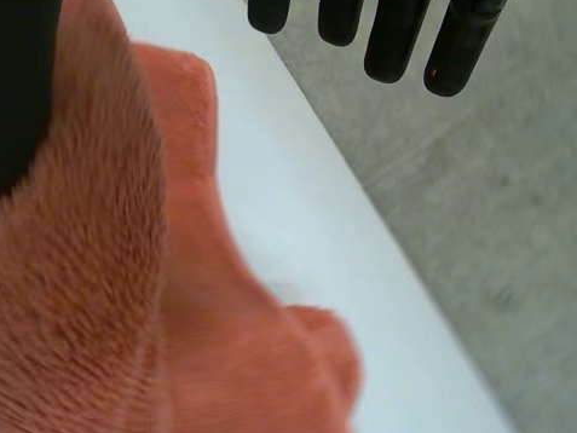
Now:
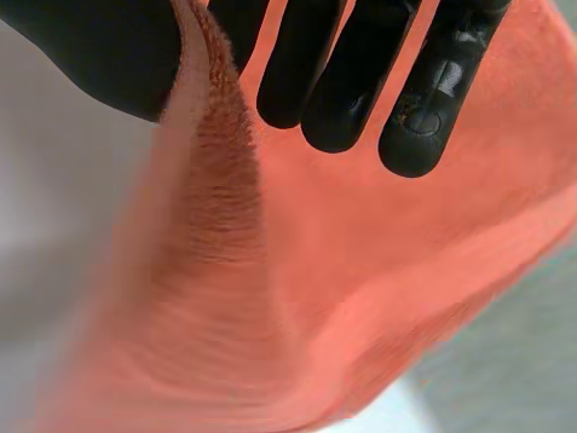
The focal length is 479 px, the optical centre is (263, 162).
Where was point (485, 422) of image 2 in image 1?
out of view
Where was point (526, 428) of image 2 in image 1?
out of view
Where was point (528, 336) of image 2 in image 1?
out of view
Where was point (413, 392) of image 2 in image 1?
out of view
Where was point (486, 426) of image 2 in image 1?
out of view
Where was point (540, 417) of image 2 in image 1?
out of view
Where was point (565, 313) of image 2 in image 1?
out of view
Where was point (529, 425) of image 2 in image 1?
out of view
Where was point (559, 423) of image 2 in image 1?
out of view
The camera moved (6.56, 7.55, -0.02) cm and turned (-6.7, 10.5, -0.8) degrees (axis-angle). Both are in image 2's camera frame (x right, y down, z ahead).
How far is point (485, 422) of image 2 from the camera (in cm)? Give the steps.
Match in image 1: out of view, so can't triangulate
Estimated depth ≈ 53.8 cm
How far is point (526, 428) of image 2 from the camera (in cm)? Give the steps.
Match in image 1: out of view, so can't triangulate
Estimated depth ≈ 52.0 cm
